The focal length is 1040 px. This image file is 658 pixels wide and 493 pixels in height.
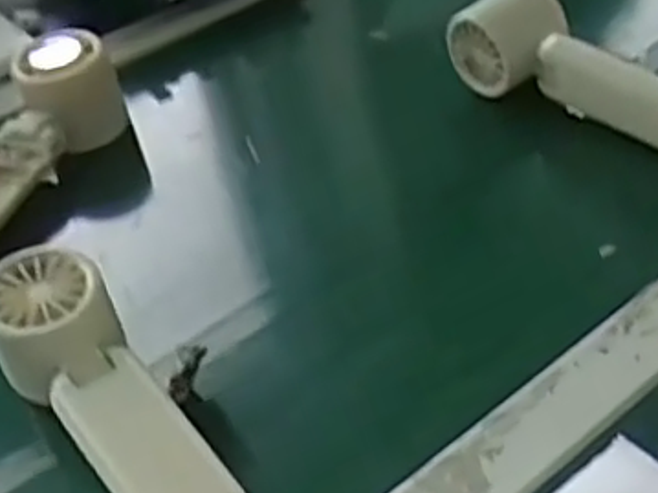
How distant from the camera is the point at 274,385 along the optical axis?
50.8 cm

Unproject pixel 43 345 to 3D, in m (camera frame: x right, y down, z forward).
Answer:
(-0.125, 0.044, 0.476)

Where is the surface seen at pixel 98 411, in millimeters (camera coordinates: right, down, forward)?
(-98, 71, 455)

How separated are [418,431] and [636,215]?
0.628 feet

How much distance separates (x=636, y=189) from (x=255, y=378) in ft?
0.780

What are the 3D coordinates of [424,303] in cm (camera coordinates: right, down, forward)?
(4.8, 2.8, 51.8)

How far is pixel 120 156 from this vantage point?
691 millimetres

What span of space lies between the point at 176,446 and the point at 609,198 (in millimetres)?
278

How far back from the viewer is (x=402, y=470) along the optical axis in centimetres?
44.0

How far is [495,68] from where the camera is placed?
2.067ft

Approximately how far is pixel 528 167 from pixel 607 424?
0.202 m

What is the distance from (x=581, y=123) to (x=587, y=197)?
7.8 cm

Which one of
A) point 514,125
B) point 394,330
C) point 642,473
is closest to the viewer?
point 642,473

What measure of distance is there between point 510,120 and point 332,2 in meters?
0.248

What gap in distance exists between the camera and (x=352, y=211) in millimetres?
597

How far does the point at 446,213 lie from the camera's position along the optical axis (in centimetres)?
57.5

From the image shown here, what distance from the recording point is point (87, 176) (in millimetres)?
677

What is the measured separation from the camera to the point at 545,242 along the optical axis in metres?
0.537

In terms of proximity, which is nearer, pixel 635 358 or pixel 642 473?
pixel 642 473

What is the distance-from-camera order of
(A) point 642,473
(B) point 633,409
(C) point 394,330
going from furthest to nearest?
(C) point 394,330
(B) point 633,409
(A) point 642,473

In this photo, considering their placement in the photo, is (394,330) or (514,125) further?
(514,125)

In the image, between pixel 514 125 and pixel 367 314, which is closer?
pixel 367 314

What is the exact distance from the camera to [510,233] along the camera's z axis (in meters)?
0.549
